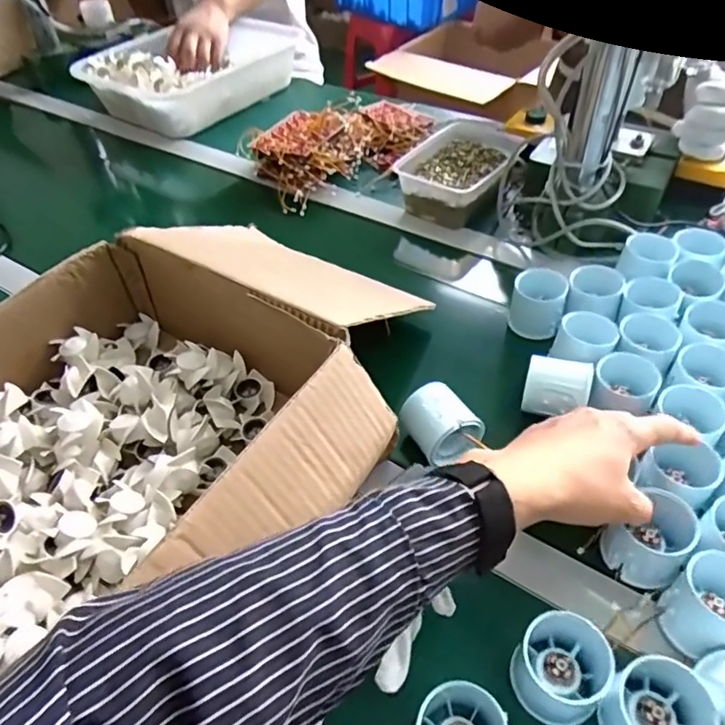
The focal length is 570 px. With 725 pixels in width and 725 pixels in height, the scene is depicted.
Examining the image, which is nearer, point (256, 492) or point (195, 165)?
point (256, 492)

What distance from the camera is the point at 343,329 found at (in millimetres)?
440

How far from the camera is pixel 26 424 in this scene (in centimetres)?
46.7

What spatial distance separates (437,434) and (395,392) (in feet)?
0.456

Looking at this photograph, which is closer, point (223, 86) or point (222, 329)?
point (222, 329)

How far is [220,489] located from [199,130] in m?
0.834

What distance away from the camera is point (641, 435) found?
15.09 inches

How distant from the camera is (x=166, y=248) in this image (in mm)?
530

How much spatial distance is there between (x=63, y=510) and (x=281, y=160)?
55.7cm

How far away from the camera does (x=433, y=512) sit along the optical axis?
291mm

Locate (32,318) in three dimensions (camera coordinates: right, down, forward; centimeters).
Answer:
(-29.4, -3.9, 50.7)

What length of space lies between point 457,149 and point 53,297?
559 millimetres

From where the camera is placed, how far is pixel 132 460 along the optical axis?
0.479 m

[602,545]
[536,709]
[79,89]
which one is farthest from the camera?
[79,89]

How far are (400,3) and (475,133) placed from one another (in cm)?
193.1

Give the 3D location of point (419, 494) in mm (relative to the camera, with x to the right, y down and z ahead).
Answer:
(30, 69, 300)

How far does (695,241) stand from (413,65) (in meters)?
1.772

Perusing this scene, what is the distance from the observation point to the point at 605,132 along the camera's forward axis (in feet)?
2.011

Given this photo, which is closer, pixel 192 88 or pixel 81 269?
pixel 81 269

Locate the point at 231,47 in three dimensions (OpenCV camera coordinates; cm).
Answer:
(-26.0, -62.7, 112.8)

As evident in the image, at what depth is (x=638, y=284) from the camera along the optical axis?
56.7cm

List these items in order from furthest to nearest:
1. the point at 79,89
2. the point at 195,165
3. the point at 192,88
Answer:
the point at 79,89 → the point at 195,165 → the point at 192,88

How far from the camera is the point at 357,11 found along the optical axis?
8.217ft
